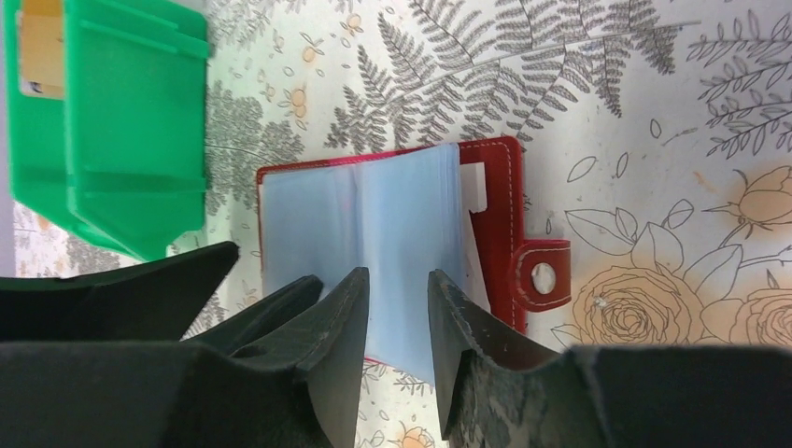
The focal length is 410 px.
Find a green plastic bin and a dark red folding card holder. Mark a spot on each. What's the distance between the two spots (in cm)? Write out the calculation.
Green plastic bin: at (106, 147), depth ≈ 22.5 cm
Dark red folding card holder: at (504, 235), depth ≈ 16.0 cm
Gap across the image ≈ 21.2 cm
Depth gap = 22.5 - 16.0 = 6.5 cm
Total distance = √(gap across the image² + depth gap²) = √(21.2² + 6.5²) = 22.2 cm
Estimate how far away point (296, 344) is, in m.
0.078
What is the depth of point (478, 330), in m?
0.087
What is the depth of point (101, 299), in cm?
17.8
